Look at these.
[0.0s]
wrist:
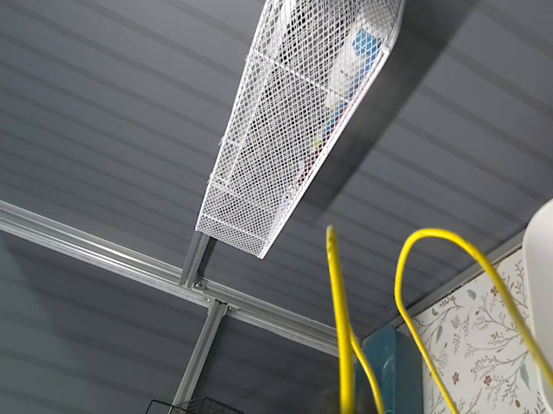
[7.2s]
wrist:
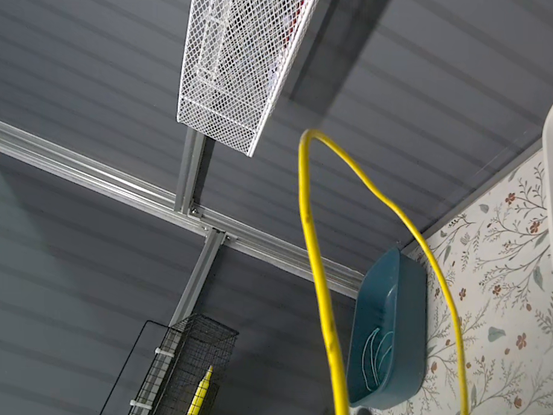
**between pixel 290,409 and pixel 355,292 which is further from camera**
pixel 355,292

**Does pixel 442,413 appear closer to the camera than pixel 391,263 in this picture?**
yes

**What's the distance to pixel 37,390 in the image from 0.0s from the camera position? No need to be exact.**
849mm

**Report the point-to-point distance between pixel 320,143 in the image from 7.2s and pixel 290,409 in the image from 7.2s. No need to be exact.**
529mm

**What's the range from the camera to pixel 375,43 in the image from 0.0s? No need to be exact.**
307mm

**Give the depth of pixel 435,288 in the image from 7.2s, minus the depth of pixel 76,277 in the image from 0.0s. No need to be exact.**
-330mm

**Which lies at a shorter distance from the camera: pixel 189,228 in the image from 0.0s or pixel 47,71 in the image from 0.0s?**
pixel 47,71 in the image from 0.0s

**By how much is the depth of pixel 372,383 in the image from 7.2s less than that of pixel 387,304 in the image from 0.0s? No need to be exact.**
191mm

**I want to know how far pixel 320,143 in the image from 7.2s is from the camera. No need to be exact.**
695mm

